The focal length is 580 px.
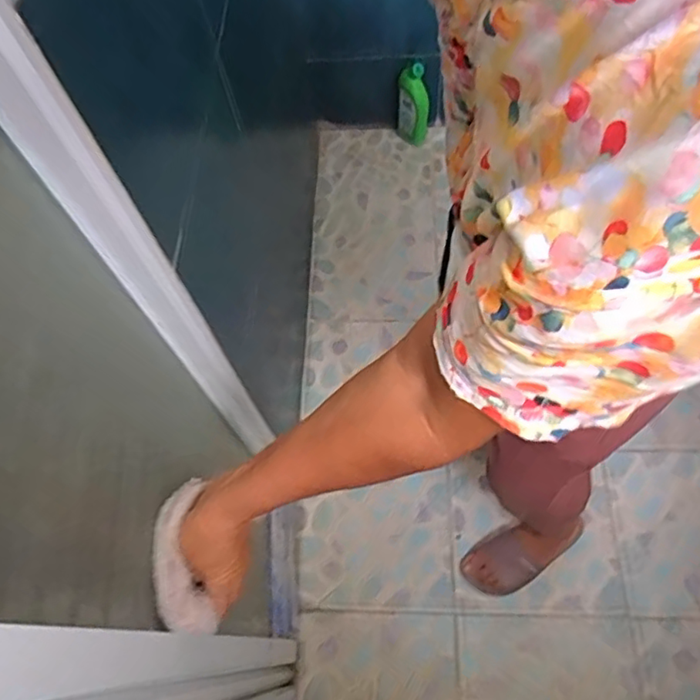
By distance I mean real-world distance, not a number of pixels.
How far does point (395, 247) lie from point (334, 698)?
3.075ft

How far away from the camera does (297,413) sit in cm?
120.6

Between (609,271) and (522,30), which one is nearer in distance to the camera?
(609,271)

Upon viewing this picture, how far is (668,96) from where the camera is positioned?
16.1cm

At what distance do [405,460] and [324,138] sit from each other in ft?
4.291

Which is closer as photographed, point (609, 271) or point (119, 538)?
point (609, 271)

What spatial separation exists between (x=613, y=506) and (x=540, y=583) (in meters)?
0.208

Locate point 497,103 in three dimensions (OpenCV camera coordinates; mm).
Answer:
(65, -108, 254)

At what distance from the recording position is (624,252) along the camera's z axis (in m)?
0.173

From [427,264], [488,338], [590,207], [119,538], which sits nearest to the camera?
[590,207]

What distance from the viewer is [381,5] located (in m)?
1.249

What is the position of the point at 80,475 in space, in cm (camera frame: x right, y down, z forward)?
(-17.2, 8.0, 37.2)

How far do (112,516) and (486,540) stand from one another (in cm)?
82.3

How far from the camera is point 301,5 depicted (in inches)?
47.65

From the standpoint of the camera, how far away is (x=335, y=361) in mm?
1265

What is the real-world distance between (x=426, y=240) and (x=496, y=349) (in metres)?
1.183

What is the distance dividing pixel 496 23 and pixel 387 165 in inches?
52.70

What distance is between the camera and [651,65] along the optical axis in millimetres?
166

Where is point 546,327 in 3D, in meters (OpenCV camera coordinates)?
(0.072, -0.008, 0.212)

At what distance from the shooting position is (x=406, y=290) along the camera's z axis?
4.370 ft

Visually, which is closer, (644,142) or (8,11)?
(644,142)

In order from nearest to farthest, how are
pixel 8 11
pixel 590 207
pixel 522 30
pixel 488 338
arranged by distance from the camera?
pixel 590 207, pixel 522 30, pixel 488 338, pixel 8 11

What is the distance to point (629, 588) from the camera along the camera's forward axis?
40.68 inches
